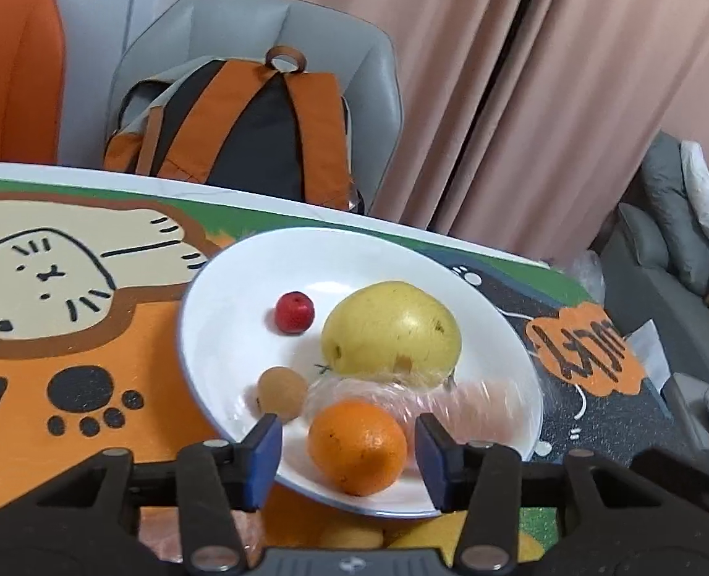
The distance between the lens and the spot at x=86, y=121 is 32.5 in.
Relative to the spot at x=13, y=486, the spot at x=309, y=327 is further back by 4.9 in.
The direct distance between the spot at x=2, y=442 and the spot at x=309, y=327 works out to 7.4 in.
